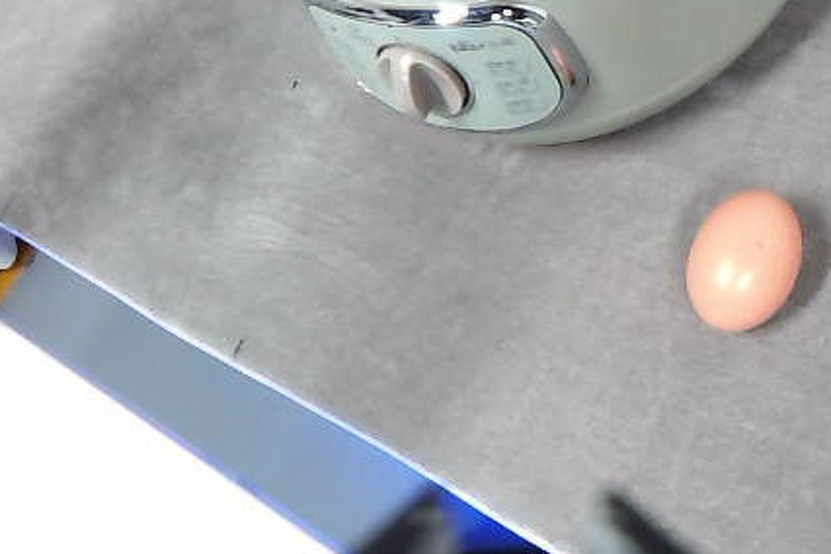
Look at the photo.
the egg measured width:
4.3 cm
